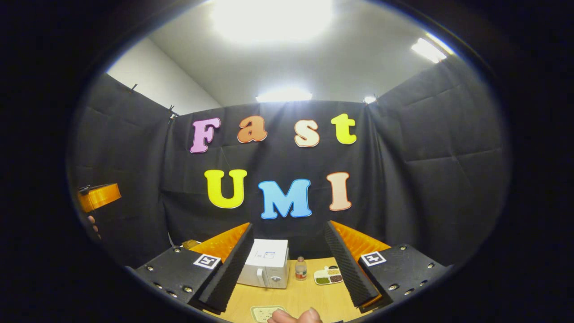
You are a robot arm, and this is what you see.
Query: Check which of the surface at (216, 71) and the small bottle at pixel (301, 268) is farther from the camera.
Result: the surface at (216, 71)
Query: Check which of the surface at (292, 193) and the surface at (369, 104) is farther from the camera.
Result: the surface at (369, 104)
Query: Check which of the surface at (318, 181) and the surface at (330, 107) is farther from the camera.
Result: the surface at (330, 107)
